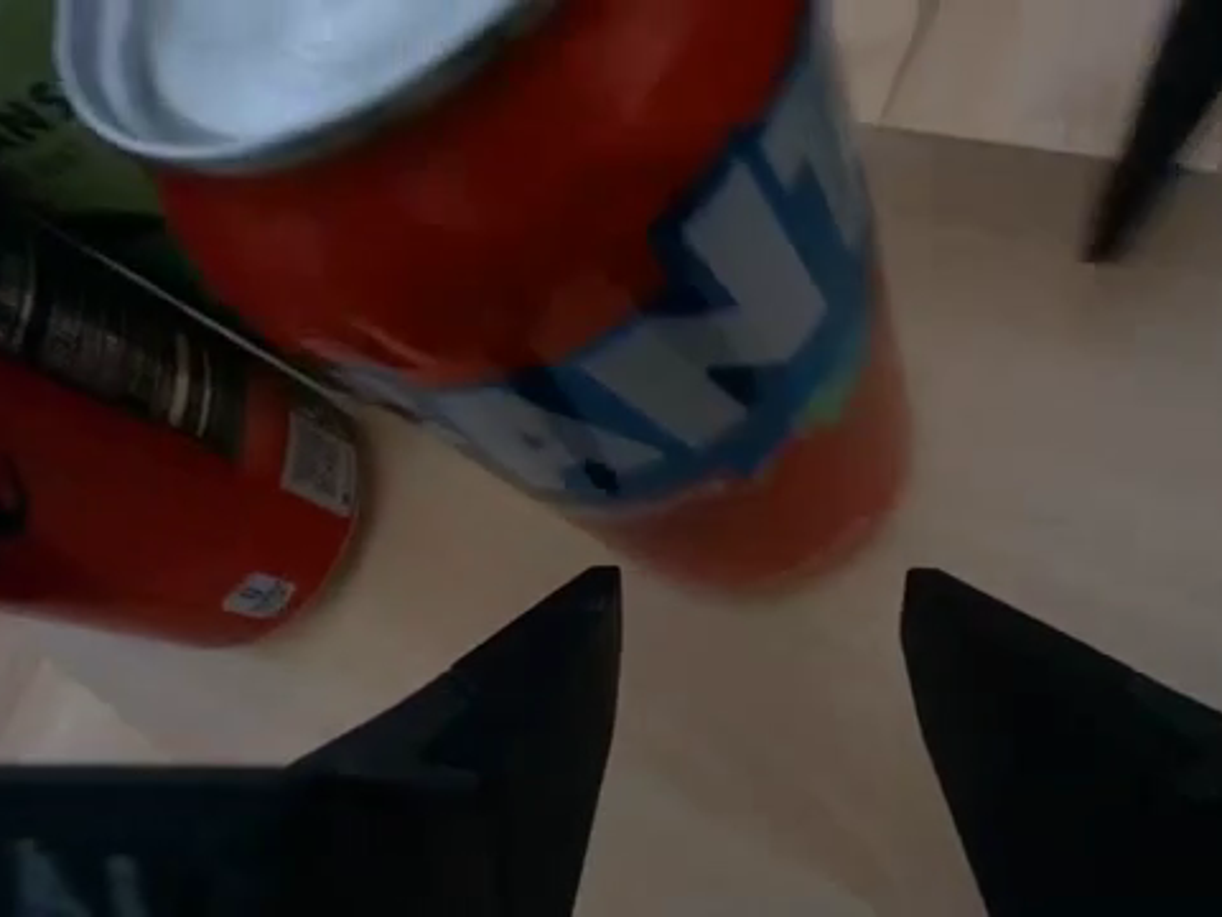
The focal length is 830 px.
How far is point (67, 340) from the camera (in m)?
0.128
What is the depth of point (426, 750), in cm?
6.0
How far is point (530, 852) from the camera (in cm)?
6.7
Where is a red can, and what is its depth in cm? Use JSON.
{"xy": [118, 472], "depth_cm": 13.4}
